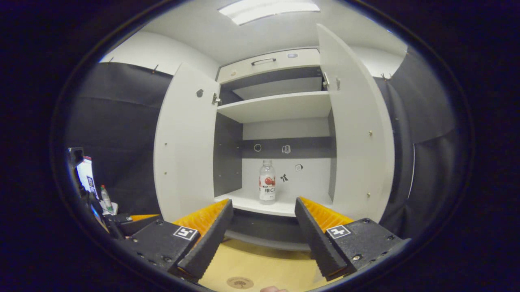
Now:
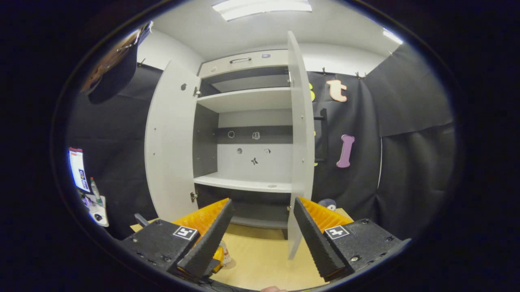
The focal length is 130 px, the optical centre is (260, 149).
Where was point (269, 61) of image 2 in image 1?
[296, 61]
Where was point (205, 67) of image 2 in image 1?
[224, 72]
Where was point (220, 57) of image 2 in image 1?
[239, 60]
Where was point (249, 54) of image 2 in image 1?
[272, 55]
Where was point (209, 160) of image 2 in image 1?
[232, 176]
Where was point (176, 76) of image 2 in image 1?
[189, 81]
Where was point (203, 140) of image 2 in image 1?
[226, 153]
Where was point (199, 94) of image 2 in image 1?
[219, 102]
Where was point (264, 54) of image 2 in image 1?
[290, 53]
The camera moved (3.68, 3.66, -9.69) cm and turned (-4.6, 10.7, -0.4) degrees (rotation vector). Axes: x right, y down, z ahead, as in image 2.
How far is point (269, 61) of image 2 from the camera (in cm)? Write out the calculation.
Match in image 1: (296, 61)
Lens distortion: too large to triangulate
Depth by eye ≈ 49.5 cm
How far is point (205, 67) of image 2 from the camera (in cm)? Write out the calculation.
Match in image 1: (224, 72)
Lens distortion: too large to triangulate
Depth by eye ≈ 56.1 cm
